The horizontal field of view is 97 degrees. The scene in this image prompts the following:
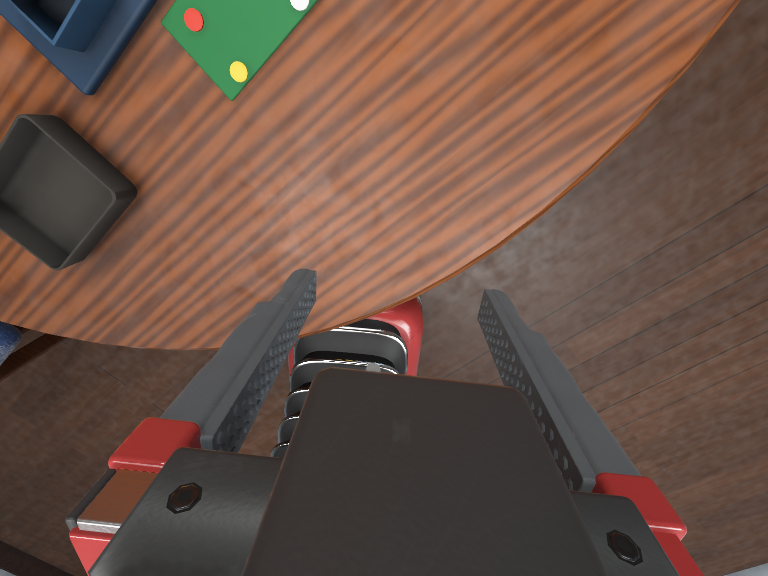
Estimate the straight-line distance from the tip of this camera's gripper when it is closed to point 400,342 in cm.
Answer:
87.9

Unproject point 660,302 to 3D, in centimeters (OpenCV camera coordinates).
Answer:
(100.3, 5.3, 123.7)

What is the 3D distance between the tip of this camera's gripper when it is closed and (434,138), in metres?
0.224

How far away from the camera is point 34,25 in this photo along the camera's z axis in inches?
10.60

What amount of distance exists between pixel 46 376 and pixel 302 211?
1883 millimetres

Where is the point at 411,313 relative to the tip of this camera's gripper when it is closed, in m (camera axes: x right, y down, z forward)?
(0.079, 0.076, 0.897)

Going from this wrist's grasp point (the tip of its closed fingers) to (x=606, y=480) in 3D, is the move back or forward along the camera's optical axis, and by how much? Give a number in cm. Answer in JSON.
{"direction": "back", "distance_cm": 9.6}

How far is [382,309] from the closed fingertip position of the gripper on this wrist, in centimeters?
25.2

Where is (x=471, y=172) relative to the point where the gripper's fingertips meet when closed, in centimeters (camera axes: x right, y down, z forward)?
(8.1, -11.9, 17.4)

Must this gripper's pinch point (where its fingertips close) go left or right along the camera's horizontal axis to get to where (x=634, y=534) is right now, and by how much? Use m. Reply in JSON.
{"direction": "right", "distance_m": 0.032}

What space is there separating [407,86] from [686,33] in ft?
0.777

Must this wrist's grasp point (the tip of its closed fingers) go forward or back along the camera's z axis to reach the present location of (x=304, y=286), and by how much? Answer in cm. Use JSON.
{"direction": "back", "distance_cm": 2.1}

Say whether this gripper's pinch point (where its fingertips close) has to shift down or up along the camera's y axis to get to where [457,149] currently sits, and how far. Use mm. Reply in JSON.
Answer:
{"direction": "up", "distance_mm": 139}

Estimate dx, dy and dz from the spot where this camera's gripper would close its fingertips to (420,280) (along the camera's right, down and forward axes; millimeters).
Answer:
(35, -12, 228)

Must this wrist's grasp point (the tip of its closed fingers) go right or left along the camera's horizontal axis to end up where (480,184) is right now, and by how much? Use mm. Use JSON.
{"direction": "right", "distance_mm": 91}

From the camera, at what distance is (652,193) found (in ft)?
3.528

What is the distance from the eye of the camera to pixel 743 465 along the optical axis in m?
1.575

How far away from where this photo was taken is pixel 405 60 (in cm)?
30.4

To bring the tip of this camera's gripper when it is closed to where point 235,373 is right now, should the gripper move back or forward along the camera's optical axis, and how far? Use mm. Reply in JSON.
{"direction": "back", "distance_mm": 76}

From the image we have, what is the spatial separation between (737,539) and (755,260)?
169.3cm
